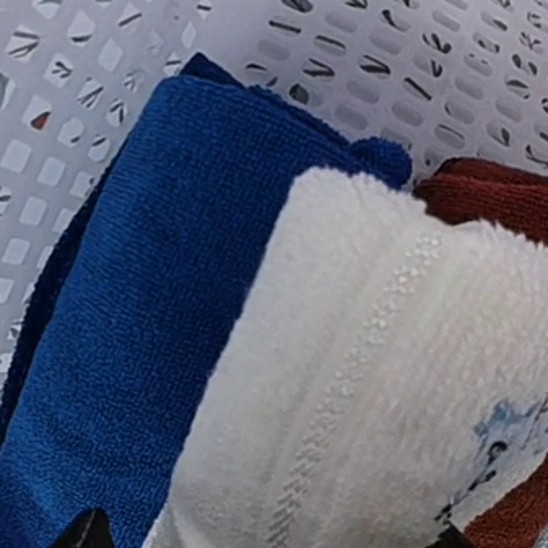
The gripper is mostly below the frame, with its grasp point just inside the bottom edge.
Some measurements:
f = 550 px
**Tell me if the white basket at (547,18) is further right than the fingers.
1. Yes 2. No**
1

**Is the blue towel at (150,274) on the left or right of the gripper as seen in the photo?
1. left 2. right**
1

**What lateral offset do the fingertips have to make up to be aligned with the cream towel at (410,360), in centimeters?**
right 2.0 cm

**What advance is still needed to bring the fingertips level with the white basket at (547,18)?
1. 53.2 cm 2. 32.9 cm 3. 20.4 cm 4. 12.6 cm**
4

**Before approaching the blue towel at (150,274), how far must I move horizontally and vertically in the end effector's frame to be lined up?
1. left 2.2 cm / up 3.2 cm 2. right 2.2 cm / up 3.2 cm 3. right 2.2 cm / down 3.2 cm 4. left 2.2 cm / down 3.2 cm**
1

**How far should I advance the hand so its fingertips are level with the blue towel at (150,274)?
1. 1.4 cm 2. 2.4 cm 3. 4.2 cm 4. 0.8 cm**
3

